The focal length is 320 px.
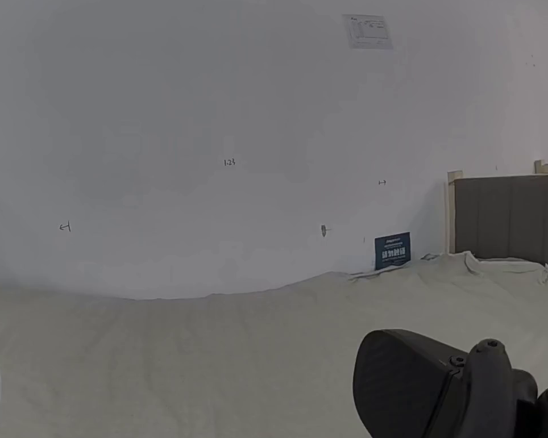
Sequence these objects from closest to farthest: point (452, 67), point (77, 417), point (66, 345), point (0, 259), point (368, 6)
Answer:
point (77, 417)
point (66, 345)
point (0, 259)
point (368, 6)
point (452, 67)

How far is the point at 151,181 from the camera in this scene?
1102mm

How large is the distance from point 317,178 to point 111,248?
2.706 feet

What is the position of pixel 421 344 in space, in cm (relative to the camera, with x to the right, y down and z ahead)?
(4.0, 3.3, 7.8)

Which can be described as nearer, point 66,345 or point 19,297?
point 66,345

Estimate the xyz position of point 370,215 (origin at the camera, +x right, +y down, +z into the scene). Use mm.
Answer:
(394, -8, 1304)

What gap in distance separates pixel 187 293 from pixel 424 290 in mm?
820

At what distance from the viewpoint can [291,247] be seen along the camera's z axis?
48.76 inches

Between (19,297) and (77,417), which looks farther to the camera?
(19,297)

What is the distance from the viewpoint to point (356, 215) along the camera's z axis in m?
1.29

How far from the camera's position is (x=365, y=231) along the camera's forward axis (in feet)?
4.28

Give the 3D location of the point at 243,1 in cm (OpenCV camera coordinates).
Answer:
(-7.3, -87.5, 111.2)

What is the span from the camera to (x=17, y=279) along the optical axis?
101.3 centimetres

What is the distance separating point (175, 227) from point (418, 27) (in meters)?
1.43

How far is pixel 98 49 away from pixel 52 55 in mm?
209

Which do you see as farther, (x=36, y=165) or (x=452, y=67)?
(x=452, y=67)

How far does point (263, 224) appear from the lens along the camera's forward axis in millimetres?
1207

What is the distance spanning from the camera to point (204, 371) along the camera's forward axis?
610 mm

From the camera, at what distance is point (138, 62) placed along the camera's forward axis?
1.05m

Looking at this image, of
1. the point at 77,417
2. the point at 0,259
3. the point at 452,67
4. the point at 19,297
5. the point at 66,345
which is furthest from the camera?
the point at 452,67

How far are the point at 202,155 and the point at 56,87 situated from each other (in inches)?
25.94

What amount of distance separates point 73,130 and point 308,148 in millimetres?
912

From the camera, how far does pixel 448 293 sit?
893 mm
